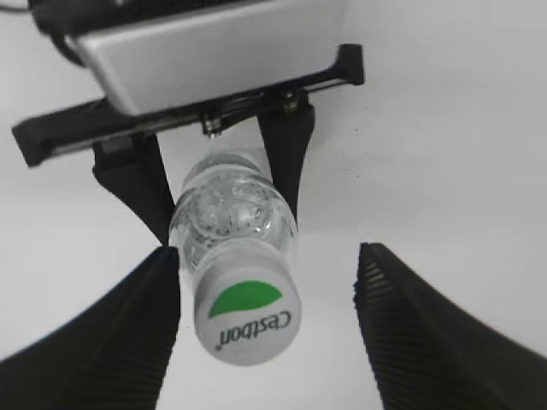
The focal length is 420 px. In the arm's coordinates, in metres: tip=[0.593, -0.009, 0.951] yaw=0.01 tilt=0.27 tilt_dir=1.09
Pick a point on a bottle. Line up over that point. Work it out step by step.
Bottle: pixel (232, 231)
Going straight down, the gripper lands at: (271, 277)
Error right in the picture: about -0.009 m
Error up in the picture: about 0.003 m
Picture right, in the arm's axes = (cos(yaw), sin(yaw)) = (cos(0.01), sin(0.01)) = (1.000, 0.010)
Picture up, in the arm's axes = (-sin(yaw), cos(yaw)) = (-0.010, 1.000)
Move = error right * picture right + error up * picture up = -0.009 * (1.000, 0.010) + 0.003 * (-0.010, 1.000) = (-0.009, 0.003) m
New position = tip + move = (0.593, -0.009) + (-0.009, 0.003) = (0.584, -0.006) m
Distance to move = sqrt((-0.009)^2 + 0.003^2) = 0.009 m
Already lined up (within 0.02 m)? 0.009 < 0.02, so yes
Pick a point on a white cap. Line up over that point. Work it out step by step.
White cap: pixel (248, 307)
Going straight down, the gripper lands at: (271, 277)
Error right in the picture: about -0.007 m
Error up in the picture: about -0.006 m
Picture right, in the arm's axes = (cos(yaw), sin(yaw)) = (cos(0.01), sin(0.01)) = (1.000, 0.010)
Picture up, in the arm's axes = (-sin(yaw), cos(yaw)) = (-0.010, 1.000)
Move = error right * picture right + error up * picture up = -0.007 * (1.000, 0.010) + (-0.006) * (-0.010, 1.000) = (-0.007, -0.006) m
New position = tip + move = (0.593, -0.009) + (-0.007, -0.006) = (0.586, -0.015) m
Distance to move = sqrt((-0.007)^2 + (-0.006)^2) = 0.009 m
Already lined up (within 0.02 m)? 0.009 < 0.02, so yes
